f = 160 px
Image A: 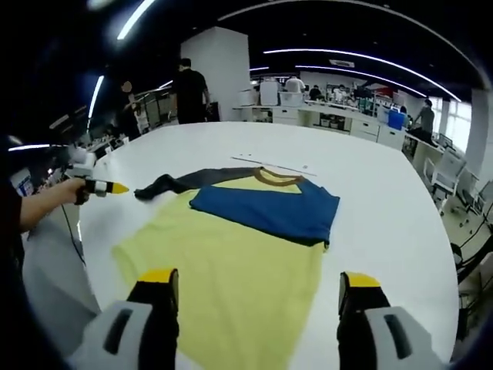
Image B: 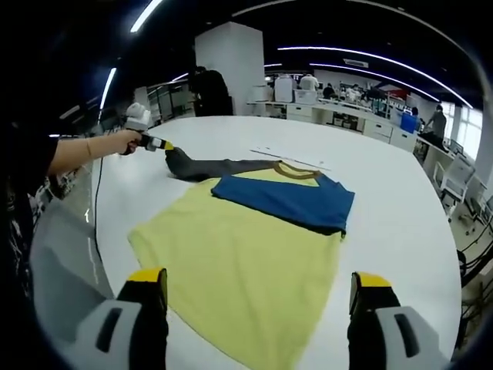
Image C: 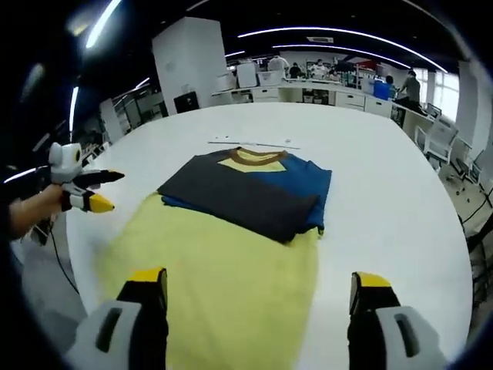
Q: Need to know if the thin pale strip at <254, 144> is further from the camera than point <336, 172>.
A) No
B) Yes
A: B)
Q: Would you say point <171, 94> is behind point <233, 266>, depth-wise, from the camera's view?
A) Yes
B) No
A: A)
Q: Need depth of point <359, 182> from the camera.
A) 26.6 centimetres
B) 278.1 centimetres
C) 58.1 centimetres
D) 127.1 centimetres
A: A)
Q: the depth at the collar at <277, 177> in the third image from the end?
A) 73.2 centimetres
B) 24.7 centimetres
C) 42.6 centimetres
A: C)
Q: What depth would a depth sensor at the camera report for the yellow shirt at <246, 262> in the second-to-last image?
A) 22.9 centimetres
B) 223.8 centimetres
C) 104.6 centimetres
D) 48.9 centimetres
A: A)
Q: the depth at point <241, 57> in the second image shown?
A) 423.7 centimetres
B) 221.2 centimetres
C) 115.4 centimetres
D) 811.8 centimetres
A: B)
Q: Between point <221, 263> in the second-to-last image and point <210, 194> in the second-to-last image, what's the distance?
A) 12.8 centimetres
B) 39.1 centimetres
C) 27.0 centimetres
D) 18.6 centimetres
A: D)
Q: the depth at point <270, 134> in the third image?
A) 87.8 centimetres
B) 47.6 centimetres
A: B)
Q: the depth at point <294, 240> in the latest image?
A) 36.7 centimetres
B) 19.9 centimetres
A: B)
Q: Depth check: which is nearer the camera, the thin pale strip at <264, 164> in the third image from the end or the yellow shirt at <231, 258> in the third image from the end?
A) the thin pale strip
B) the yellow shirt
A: B)
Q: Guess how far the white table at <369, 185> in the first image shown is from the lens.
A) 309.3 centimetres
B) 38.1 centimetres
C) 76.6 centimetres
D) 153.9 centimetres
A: B)
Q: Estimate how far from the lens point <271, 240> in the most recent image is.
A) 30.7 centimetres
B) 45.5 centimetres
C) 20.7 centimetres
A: C)
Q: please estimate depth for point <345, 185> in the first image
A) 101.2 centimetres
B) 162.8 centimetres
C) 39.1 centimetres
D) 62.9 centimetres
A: C)
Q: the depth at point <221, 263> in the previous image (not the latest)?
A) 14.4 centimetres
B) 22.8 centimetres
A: B)
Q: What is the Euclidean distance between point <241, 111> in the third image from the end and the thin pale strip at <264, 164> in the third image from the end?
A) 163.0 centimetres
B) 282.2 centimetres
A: B)
